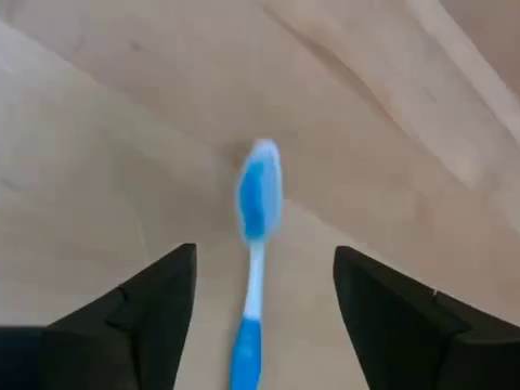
Operator: What is the remaining forward travel for the fingers to reach the blue toothbrush at (x=255, y=258)?
Robot: 0.7 in
Operator: Does the ray from the fingers go within 0.9 in of the blue toothbrush at (x=255, y=258)?
1: No
2: Yes
Robot: 2
